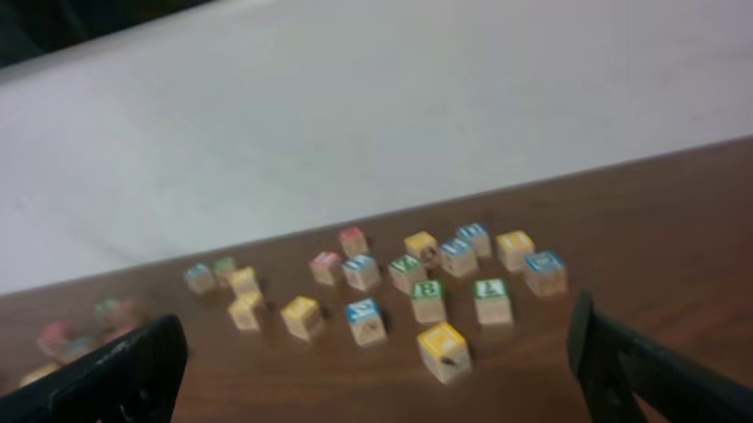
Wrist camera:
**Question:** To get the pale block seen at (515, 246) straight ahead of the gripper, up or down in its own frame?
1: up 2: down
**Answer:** 2: down

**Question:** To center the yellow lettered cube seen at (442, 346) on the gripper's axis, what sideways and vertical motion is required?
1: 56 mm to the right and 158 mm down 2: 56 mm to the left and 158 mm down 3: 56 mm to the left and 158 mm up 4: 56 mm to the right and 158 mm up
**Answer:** 1: 56 mm to the right and 158 mm down

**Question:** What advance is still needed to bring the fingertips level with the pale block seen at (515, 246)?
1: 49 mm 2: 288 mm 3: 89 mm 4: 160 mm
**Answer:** 2: 288 mm

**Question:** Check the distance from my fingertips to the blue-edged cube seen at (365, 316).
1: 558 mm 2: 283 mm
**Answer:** 2: 283 mm

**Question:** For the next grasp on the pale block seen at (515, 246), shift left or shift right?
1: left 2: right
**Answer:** 2: right

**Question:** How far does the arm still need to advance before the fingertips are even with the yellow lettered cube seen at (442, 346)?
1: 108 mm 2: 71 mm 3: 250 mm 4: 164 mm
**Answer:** 4: 164 mm

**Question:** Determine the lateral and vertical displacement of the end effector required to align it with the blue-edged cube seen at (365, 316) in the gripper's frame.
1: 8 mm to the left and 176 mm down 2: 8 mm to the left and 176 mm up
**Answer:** 1: 8 mm to the left and 176 mm down

